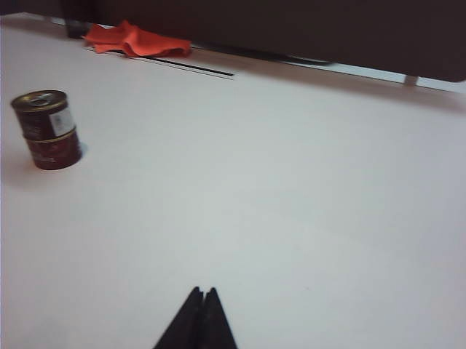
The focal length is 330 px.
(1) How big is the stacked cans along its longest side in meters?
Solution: 0.087m
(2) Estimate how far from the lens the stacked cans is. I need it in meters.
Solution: 0.349m
